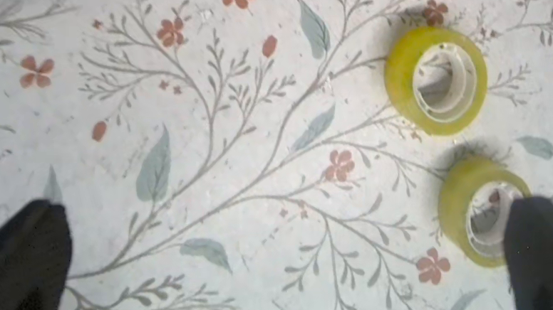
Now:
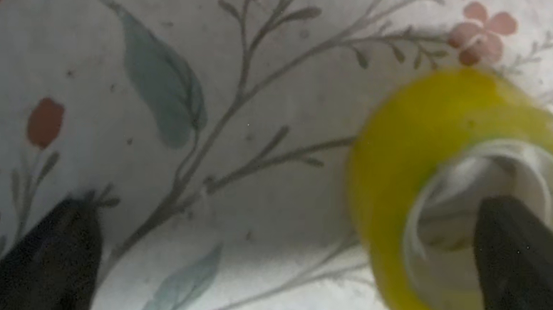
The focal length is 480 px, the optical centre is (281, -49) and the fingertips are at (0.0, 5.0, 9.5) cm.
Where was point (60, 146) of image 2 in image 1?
[274, 56]
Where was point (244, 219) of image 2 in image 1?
[344, 92]
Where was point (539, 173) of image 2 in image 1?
[460, 62]
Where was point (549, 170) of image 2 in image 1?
[464, 59]
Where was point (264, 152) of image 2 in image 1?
[352, 61]
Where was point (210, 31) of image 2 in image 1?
[332, 9]
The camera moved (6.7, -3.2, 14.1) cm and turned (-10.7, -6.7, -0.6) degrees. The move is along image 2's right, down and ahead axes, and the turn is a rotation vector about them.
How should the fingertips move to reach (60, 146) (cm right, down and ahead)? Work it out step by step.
Match in image 1: (274, 56)
Lens distortion: small
Without the rotation = (274, 56) rotated by (10.7, 6.7, 0.6) degrees = (329, -35)
Shift in x = 329 - 60 = 269 px
Pixels from centre = 329 - 281 = 48 px
Depth = (focal length * move right - pixels from centre * move ahead) / shift = (480 * 6.7 - 48 * 14.1) / 269 = (3216 - 676.8) / 269 = 2539.2 / 269 = 9.4 cm
Right of the camera: about -4.4 cm
Down from the camera: about 3.6 cm
From the fingertips = (right, down, depth) - fingertips = (-4.4, 3.6, 9.4) - (0.0, 5.0, 9.5) = (-4.4, -1.4, -0.1) cm
Is that point where the fingertips would close? maybe
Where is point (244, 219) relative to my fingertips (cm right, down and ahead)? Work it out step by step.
Match in image 1: (344, 92)
Lens distortion: small
Without the rotation = (344, 92) rotated by (10.7, 6.7, 0.6) degrees = (398, 1)
Shift in y = 1 - 219 = -218 px
Pixels from centre = 1 - (-49) = 50 px
Depth = (focal length * move down - pixels from centre * move ahead) / shift = (480 * (-3.2) - 50 * 14.1) / (-218) = (-1536 - 705) / (-218) = -2241 / (-218) = 10.3 cm
Right of the camera: about -0.8 cm
Down from the camera: about 5.4 cm
From the fingertips = (right, down, depth) - fingertips = (-0.8, 5.4, 10.3) - (0.0, 5.0, 9.5) = (-0.8, 0.4, 0.8) cm
Is that point where the fingertips would close? maybe
